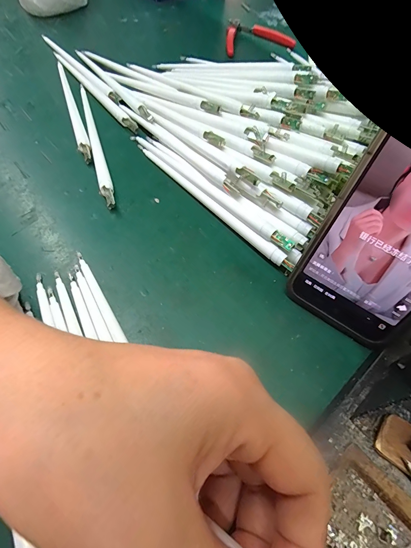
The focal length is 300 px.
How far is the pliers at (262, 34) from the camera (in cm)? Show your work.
Edge pixels: (225, 49), (295, 40)
Real span across the view ≈ 10.7 cm
Span in pixels = sqrt((295 - 225)^2 + (49 - 40)^2) = 71 px
Distance = focal length * real span / span in pixels = 300 * 10.7 / 71 = 45.2 cm
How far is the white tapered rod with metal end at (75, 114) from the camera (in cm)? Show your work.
Edge pixels: (61, 64), (87, 164)
Real span across the view ≈ 11.5 cm
Span in pixels = sqrt((87 - 61)^2 + (164 - 64)^2) = 103 px
Distance = focal length * real span / span in pixels = 300 * 11.5 / 103 = 33.5 cm
